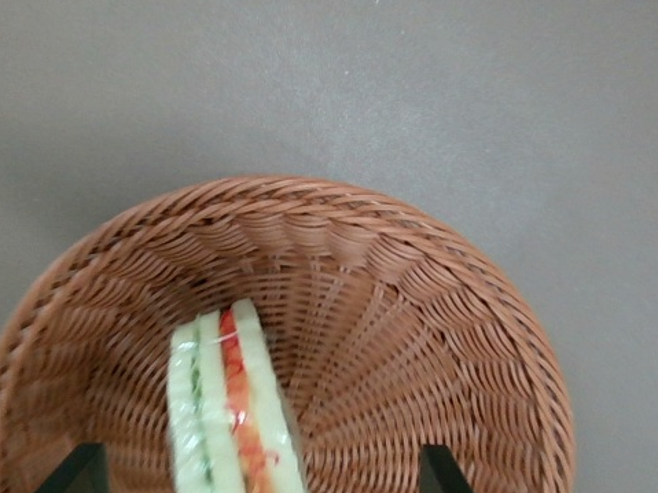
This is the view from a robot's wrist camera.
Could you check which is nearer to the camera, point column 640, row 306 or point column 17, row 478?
point column 17, row 478

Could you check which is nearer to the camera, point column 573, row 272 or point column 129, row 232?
point column 129, row 232

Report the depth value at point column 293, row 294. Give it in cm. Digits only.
28.4

